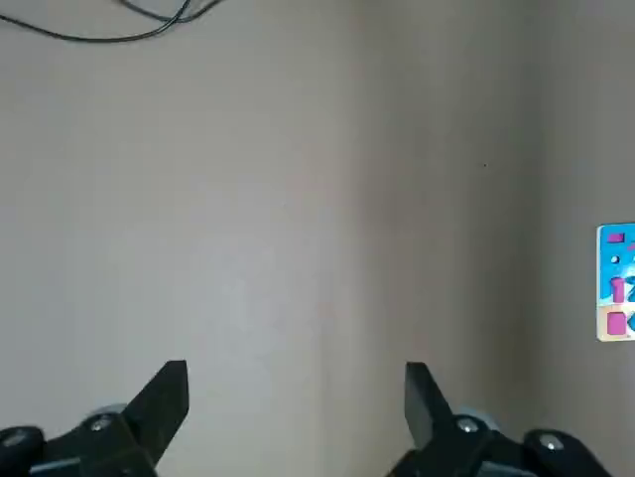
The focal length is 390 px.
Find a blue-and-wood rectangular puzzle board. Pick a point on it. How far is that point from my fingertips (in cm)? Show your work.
Where the fingertips would meet: at (298, 369), depth ≈ 15.6 cm
Blue-and-wood rectangular puzzle board: at (616, 238), depth ≈ 56.7 cm
Ahead = object depth - fingertip depth = 56.7 - 15.6 = 41.1 cm
Right of the fingertips ≈ 45.0 cm
Down from the fingertips ≈ -6.0 cm
Straight-line distance = √(ahead² + right² + down²) = √(41.1² + 45.0² + (-6.0)²) = 61.2 cm
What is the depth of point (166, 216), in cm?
57.6
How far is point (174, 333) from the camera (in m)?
0.592
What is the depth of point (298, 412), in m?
0.600
